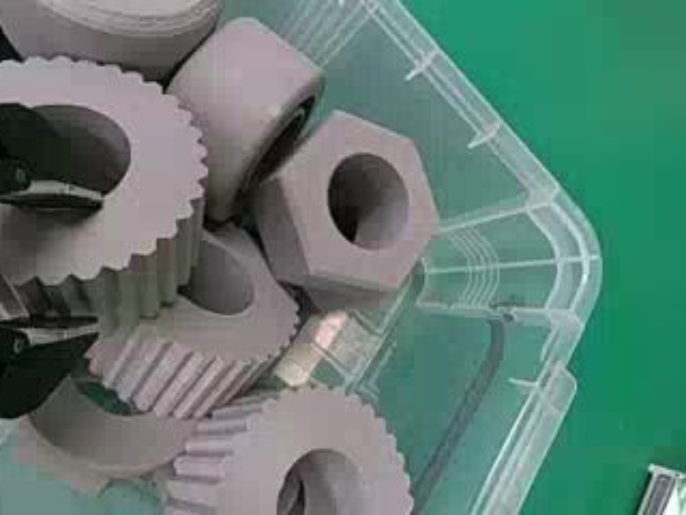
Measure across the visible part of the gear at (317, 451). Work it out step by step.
True span ~ 10.0 cm
Edge pixels: (187, 451), (395, 451)
Span in the image = 395 - 187 = 208 px
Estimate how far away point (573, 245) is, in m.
0.244
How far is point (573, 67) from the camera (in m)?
0.469
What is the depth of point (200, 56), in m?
0.211
